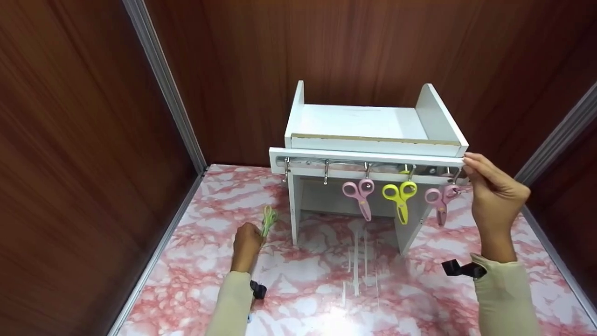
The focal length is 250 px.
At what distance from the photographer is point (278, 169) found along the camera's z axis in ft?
1.634

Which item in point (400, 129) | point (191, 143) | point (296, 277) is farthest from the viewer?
point (191, 143)

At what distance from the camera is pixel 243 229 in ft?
2.170

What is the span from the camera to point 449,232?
0.745 m

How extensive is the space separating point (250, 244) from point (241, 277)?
0.295 feet

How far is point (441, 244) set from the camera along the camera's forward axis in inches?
28.30

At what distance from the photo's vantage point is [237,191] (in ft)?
2.933

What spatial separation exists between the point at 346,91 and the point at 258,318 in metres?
0.653

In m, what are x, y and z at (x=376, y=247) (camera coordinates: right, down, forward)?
(0.243, 0.227, 0.722)

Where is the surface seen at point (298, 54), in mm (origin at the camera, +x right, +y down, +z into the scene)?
(13, -312, 663)

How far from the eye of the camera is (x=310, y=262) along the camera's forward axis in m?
0.694

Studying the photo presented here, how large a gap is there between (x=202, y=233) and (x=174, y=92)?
0.459 meters

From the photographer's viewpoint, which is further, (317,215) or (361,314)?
(317,215)

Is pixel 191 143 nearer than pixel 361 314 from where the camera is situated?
No

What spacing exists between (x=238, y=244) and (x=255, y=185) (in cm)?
30.9

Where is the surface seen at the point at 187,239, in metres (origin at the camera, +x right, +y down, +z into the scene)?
(-0.328, 0.214, 0.759)

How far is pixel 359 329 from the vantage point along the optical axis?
0.577 m

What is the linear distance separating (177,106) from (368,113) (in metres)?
0.612

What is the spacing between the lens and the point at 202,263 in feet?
2.306

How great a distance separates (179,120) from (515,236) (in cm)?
112.4

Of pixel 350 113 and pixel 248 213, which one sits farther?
pixel 248 213

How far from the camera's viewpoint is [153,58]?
27.55 inches

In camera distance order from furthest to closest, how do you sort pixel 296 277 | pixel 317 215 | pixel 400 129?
1. pixel 317 215
2. pixel 296 277
3. pixel 400 129
